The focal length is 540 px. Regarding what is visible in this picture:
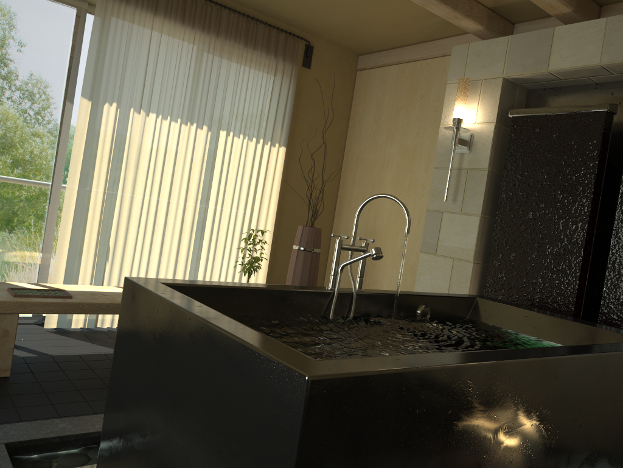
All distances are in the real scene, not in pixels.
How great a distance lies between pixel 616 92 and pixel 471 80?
35.2 inches

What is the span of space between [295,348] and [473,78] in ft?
8.94

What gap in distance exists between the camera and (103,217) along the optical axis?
3870 mm

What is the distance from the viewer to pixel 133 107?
392 cm

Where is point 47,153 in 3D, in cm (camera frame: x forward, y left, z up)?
(378, 185, 51)

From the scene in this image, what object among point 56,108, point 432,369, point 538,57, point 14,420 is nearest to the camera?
point 432,369

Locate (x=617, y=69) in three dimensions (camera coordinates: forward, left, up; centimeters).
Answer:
(308, -175, 89)

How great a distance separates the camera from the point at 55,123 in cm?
380

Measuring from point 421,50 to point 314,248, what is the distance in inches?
76.5

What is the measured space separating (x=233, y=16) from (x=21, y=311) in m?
2.74

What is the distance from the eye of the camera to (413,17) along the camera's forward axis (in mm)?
4078

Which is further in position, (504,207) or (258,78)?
(258,78)

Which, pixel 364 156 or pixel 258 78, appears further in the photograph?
pixel 364 156

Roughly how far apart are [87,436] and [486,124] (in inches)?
116

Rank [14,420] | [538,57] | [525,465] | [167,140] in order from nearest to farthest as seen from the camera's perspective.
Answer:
[525,465]
[14,420]
[538,57]
[167,140]

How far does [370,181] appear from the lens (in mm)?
4893

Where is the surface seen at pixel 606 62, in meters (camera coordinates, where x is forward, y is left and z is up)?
(3.03, -1.66, 0.92)

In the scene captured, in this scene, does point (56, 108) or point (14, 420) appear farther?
point (56, 108)

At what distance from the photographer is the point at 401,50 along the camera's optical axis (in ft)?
15.6

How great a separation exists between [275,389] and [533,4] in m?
3.39

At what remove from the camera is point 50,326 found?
3721 mm

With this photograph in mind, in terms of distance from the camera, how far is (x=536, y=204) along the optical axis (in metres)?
3.29

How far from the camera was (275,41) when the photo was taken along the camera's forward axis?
4.56 meters
